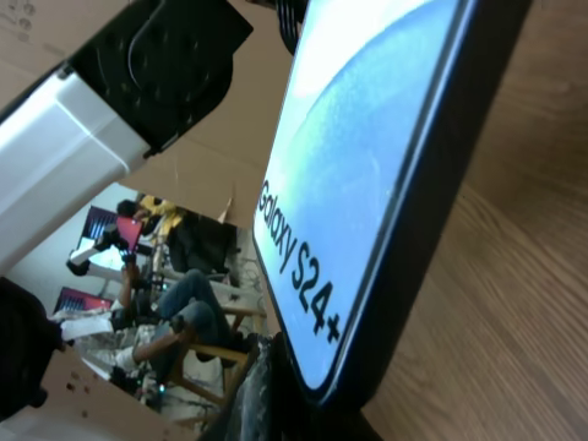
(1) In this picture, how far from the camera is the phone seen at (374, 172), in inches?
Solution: Looks like 2.0 in.
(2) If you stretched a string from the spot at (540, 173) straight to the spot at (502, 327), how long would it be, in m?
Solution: 0.136 m
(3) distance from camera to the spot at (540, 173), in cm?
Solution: It's about 33.5 cm away.
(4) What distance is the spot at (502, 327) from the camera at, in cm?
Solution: 32.1 cm.
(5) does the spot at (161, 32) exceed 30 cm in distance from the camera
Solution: No
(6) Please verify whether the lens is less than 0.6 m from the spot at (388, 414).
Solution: Yes
